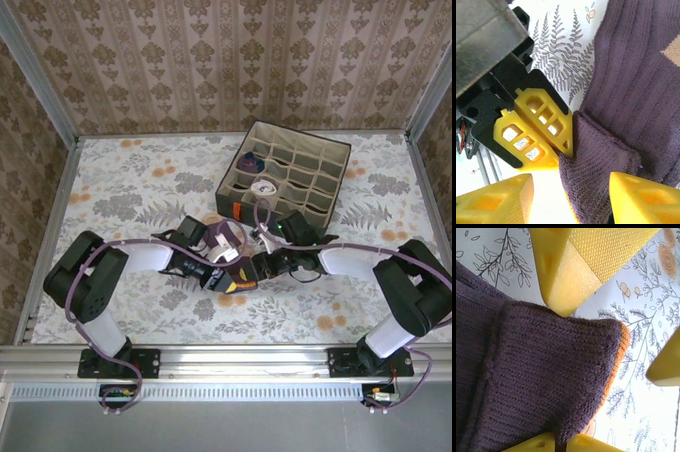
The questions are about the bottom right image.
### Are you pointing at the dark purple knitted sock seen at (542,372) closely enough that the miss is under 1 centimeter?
No.

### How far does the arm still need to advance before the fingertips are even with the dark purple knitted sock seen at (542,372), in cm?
0.8

